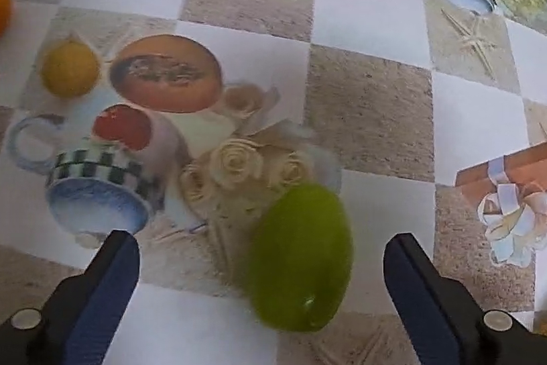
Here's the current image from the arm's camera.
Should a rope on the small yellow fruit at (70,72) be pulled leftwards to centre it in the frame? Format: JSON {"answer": "no"}
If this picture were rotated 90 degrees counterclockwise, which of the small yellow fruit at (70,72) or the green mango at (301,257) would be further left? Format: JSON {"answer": "the small yellow fruit"}
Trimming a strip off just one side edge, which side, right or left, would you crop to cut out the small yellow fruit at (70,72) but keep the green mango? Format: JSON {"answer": "left"}
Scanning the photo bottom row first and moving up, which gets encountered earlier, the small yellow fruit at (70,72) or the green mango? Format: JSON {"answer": "the green mango"}
